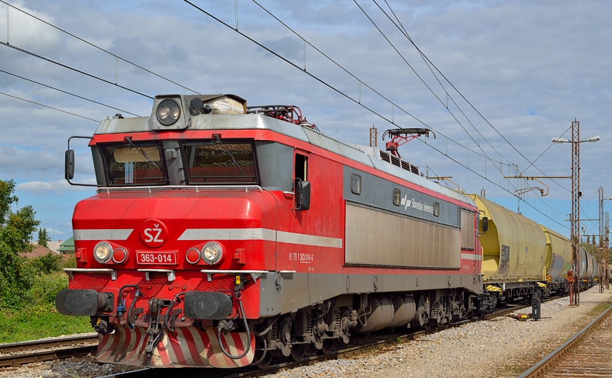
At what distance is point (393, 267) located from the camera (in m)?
14.4

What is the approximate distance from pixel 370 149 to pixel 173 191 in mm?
5879

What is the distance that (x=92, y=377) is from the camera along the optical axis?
10008 millimetres

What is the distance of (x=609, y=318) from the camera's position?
25507 millimetres

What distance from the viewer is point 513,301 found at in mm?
35065

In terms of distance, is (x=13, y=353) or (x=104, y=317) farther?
(x=13, y=353)

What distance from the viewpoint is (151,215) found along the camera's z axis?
30.7ft

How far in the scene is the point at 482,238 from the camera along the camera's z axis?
25.9m

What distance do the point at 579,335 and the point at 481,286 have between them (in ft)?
14.4

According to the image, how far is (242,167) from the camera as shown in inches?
391

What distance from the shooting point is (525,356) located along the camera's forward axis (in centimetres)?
1404

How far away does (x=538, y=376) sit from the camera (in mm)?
11247

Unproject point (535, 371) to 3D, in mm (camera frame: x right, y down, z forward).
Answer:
(3886, 3092, 11325)

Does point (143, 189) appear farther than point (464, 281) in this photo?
No

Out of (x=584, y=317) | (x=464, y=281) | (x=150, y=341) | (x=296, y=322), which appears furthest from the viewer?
(x=584, y=317)

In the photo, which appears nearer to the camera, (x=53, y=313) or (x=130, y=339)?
(x=130, y=339)

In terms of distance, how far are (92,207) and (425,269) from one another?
9.23 metres

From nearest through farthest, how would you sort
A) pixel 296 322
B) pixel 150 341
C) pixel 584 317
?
pixel 150 341 → pixel 296 322 → pixel 584 317

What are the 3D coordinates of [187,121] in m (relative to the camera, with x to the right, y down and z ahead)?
(-1.78, -1.01, 9.94)

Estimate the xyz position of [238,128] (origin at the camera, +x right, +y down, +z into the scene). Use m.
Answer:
(-1.01, -0.90, 9.87)

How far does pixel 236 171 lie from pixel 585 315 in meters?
21.6

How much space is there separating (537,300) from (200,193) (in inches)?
697

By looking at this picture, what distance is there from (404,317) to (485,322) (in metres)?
7.47
